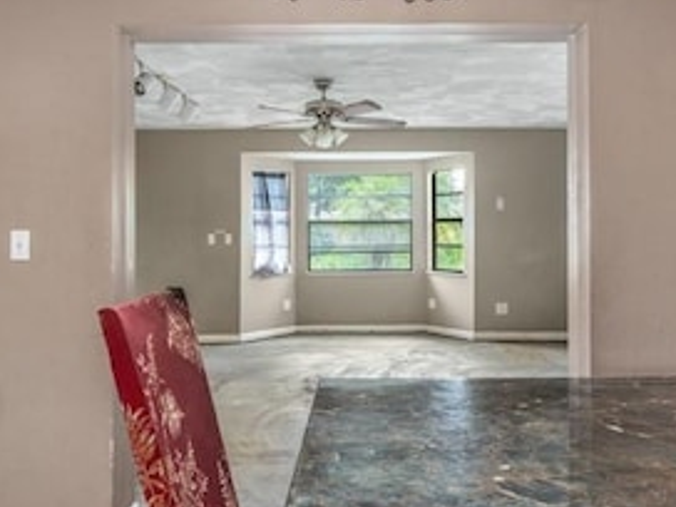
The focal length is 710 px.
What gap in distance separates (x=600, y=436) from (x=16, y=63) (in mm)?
2324

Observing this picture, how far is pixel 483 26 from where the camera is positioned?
253 cm

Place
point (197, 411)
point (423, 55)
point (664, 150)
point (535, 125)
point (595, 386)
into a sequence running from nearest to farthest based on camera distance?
1. point (197, 411)
2. point (595, 386)
3. point (664, 150)
4. point (423, 55)
5. point (535, 125)

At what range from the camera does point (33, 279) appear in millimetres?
2649

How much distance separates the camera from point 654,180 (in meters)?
2.51

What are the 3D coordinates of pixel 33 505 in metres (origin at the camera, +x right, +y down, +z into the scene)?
(-1.08, 0.90, 2.67)

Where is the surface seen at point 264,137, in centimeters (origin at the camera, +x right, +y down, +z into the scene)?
(-76, -125, 769)

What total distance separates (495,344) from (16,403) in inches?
213

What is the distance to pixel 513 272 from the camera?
7473 mm

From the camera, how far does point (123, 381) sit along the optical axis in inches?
47.4

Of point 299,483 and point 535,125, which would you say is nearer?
point 299,483

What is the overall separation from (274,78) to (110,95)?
262 centimetres

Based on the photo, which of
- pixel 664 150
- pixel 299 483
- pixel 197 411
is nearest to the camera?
pixel 299 483

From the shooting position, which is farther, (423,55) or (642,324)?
(423,55)

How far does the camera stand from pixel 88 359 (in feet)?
8.69

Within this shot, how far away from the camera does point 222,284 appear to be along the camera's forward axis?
767cm

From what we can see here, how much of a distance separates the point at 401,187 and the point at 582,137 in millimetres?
5683

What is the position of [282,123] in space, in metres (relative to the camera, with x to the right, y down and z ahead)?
(-0.51, -1.27, 6.87)

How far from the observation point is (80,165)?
8.62ft

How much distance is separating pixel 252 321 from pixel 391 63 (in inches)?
153

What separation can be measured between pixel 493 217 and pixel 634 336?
502cm

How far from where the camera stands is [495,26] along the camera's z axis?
2.54 metres

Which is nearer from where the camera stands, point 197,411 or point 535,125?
point 197,411
